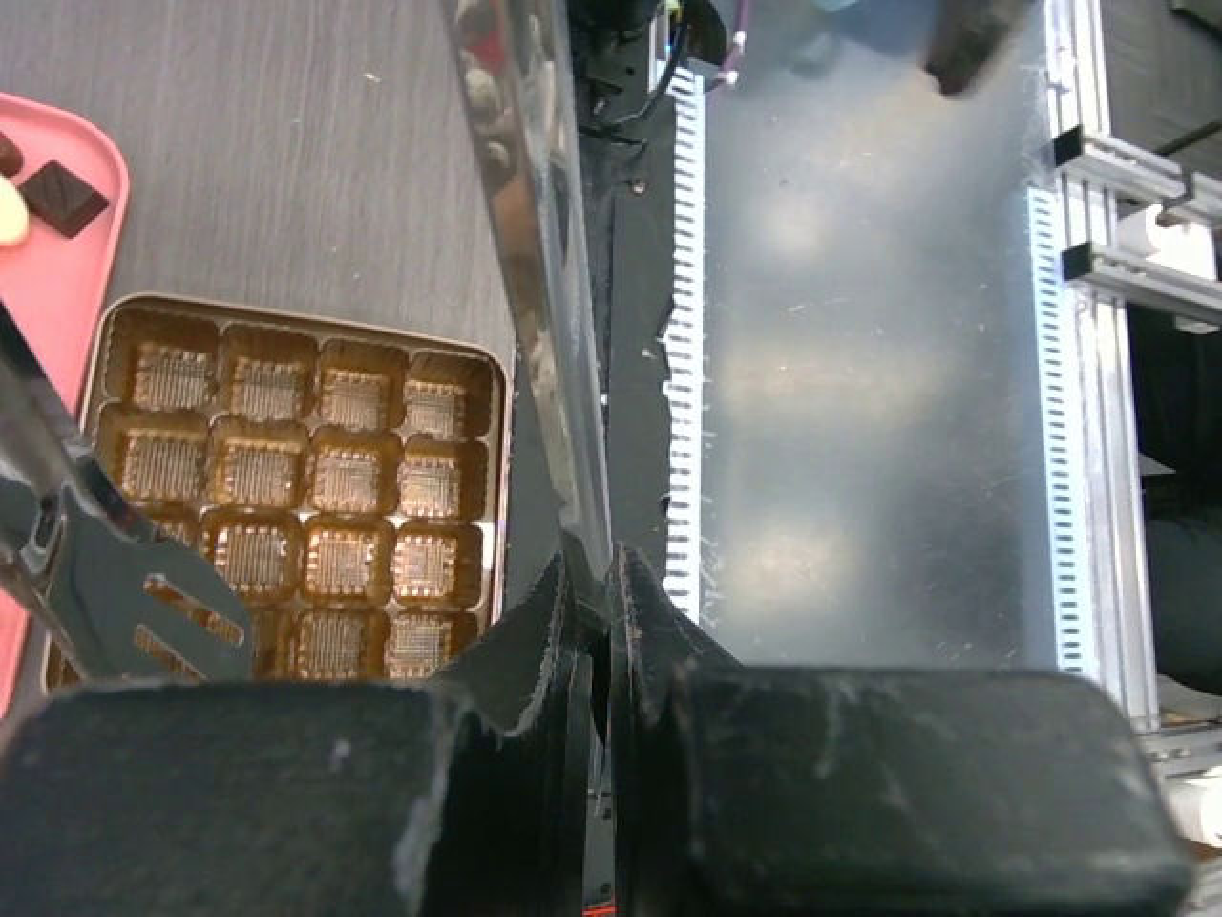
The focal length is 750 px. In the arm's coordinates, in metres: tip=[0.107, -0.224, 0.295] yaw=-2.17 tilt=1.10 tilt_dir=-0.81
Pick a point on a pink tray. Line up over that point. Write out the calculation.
Pink tray: pixel (52, 277)
Where the gripper would land: (404, 583)
Offset right in the picture: about -0.173 m
Offset up in the picture: about 0.141 m
Picture right, in the arm's axes = (cos(yaw), sin(yaw)) = (cos(-2.17), sin(-2.17)) = (-0.564, -0.826)
Picture up, in the arm's axes = (-sin(yaw), cos(yaw)) = (0.826, -0.564)
Move = offset right * picture right + offset up * picture up = -0.173 * (-0.564, -0.826) + 0.141 * (0.826, -0.564) = (0.214, 0.063) m
New position = tip + move = (0.107, -0.224) + (0.214, 0.063) = (0.321, -0.161) m
Distance to move = sqrt(0.214^2 + 0.063^2) = 0.223 m
Already lined up (within 0.02 m)? 0.223 >= 0.02, so no
